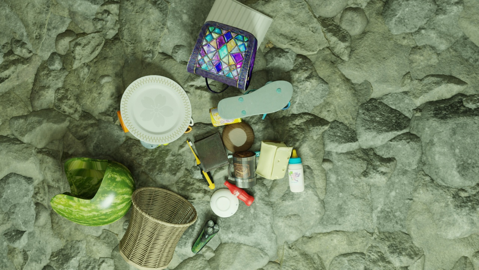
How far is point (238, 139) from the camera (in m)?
1.190
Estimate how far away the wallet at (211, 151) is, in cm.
120.8
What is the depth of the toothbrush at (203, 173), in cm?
122.8
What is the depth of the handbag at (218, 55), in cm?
114.8
